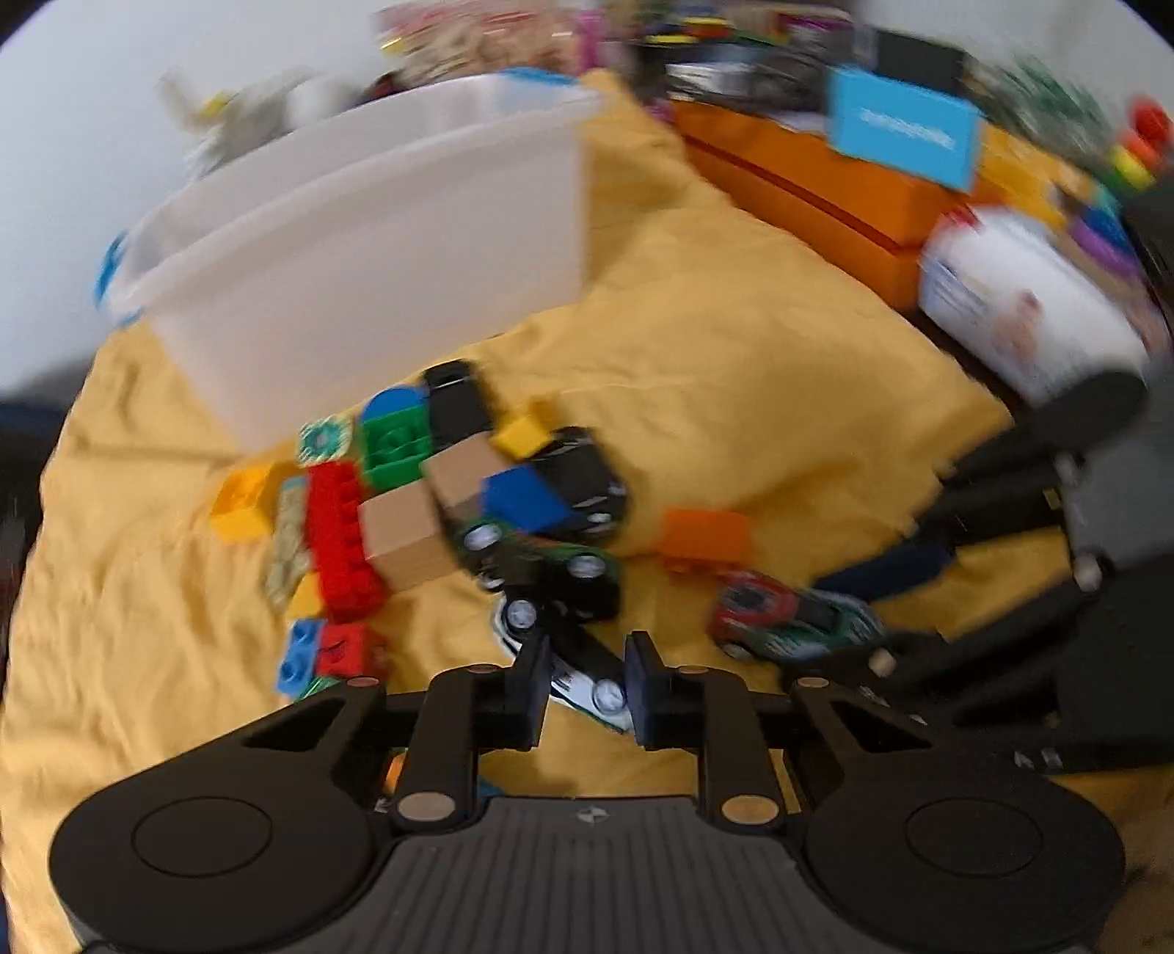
Query: Would a small pan to the left move the white plastic bin at (x=393, y=233) closer to the edge of the picture?
Result: no
Query: Could the gripper sweep through the whole left half of the photo and hit the part of the white plastic bin at (x=393, y=233)?
Result: yes
